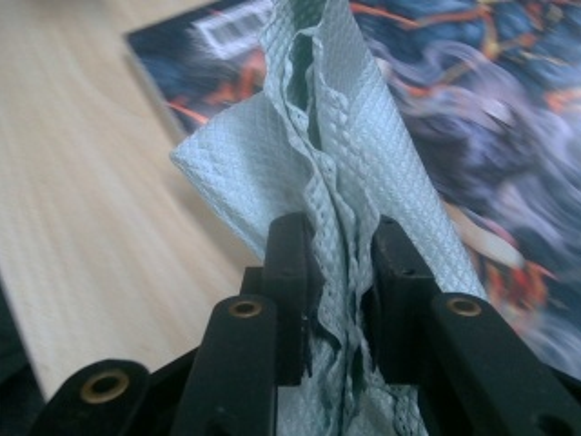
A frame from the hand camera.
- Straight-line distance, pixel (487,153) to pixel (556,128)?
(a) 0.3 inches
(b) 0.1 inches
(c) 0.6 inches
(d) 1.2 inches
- d
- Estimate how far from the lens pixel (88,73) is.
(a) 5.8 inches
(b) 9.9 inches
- a
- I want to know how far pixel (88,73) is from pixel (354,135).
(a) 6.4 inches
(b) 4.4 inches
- b
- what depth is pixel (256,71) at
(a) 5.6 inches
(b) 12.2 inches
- a
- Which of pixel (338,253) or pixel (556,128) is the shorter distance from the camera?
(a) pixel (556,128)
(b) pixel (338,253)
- b
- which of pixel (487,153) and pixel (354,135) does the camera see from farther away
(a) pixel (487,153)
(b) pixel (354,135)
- a
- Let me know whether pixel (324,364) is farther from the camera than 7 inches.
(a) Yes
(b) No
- b
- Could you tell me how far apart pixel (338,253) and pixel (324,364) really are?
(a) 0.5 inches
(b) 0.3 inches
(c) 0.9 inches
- c
